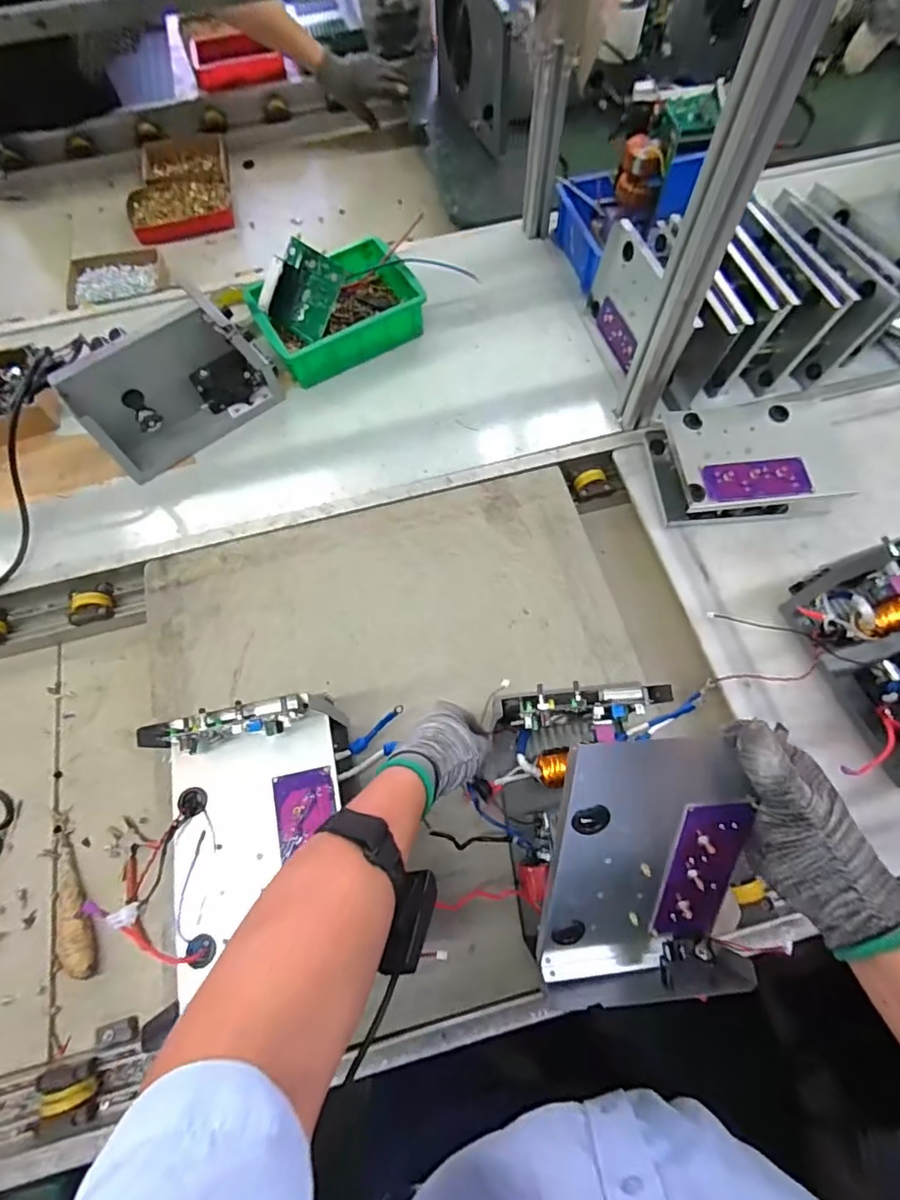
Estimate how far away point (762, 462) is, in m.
0.705
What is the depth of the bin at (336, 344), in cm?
87.4
